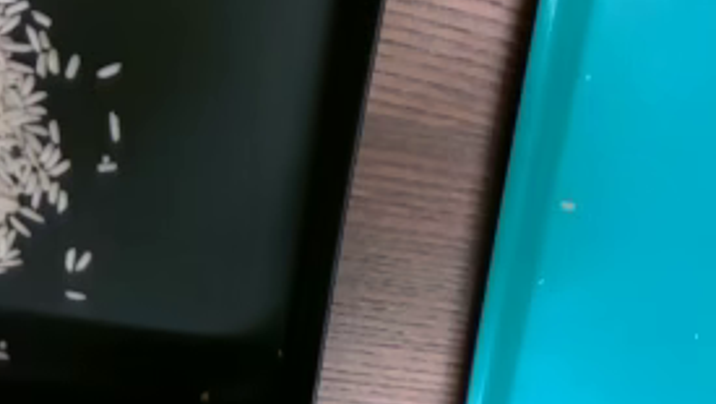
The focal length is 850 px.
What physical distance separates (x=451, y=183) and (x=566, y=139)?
0.03 metres

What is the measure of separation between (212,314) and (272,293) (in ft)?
0.06

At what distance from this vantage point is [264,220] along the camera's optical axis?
0.761 ft

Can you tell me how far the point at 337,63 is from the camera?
0.22 metres

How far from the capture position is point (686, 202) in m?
0.23

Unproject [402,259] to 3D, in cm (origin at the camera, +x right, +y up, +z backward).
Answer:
(1.3, -1.6, -23.9)

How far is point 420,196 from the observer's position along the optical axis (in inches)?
9.18

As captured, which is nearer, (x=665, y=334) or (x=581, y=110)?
(x=581, y=110)

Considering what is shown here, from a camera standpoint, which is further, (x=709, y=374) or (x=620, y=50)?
(x=709, y=374)

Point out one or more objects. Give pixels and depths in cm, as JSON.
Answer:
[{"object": "black tray", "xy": [243, 194], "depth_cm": 22.9}]

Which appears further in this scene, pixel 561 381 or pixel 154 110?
pixel 561 381

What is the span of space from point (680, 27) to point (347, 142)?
93mm

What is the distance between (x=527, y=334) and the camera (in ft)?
0.80

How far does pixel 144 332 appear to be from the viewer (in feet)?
0.79

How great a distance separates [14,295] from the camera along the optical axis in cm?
23.7

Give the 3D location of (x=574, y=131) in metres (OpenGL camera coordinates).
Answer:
(0.059, 0.019, -0.226)

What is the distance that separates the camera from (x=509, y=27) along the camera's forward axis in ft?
0.72

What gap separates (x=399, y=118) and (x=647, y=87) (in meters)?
0.07
